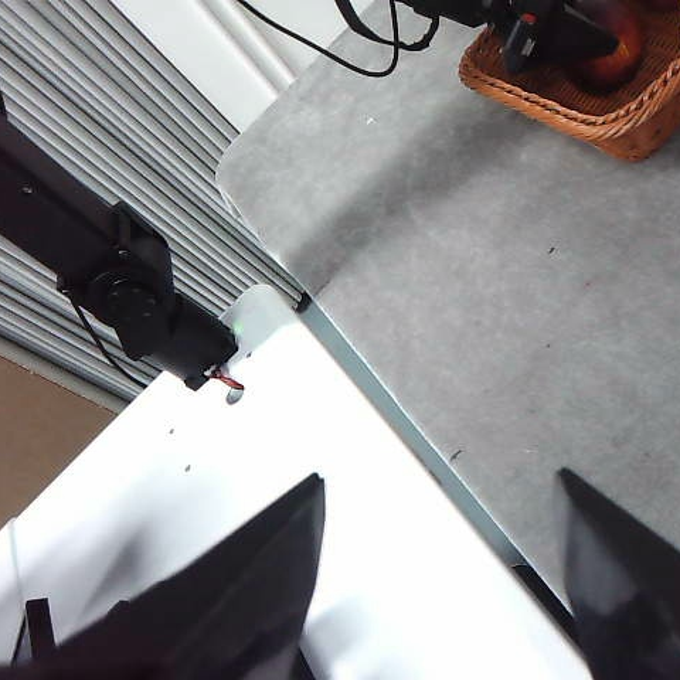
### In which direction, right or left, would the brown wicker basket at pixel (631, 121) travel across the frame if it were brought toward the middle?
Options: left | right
left

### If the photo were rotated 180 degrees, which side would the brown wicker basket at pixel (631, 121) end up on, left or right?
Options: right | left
left

